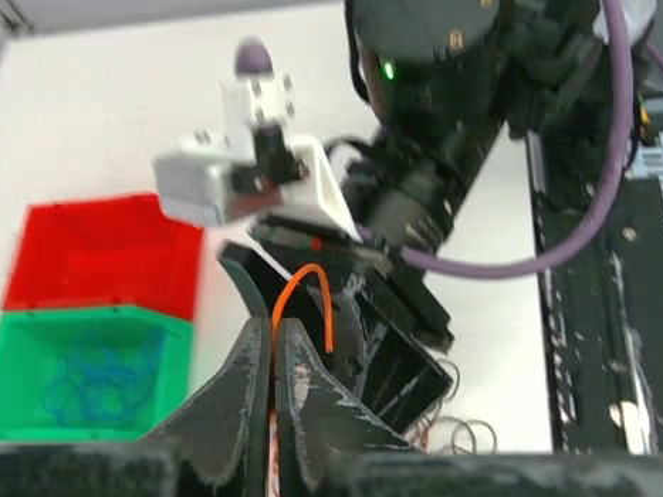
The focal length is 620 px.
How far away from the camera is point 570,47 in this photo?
305 mm

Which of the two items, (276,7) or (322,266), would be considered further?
(276,7)

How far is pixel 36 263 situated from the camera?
60.5 centimetres

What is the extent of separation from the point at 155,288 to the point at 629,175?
1.593 feet

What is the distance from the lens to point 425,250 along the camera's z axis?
0.944 ft

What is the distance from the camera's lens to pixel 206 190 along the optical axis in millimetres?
220

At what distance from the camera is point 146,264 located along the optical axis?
65.1cm

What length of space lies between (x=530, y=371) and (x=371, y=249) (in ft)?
1.141

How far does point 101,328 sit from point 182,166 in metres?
0.391

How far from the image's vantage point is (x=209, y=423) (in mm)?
82

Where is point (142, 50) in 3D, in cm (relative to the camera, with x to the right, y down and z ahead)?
(-25.7, -26.9, 81.3)

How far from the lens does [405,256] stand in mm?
273

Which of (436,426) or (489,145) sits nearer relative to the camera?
(489,145)

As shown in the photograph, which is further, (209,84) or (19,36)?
(19,36)

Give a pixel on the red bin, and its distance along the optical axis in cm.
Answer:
(104,257), 66.3 cm

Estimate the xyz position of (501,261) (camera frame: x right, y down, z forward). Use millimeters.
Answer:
(160, 13, 597)

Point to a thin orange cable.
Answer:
(328, 311)

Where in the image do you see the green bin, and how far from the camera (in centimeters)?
[83,321], 55.2 centimeters

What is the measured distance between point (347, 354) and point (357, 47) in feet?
0.428

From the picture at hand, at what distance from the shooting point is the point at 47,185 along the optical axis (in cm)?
73.1
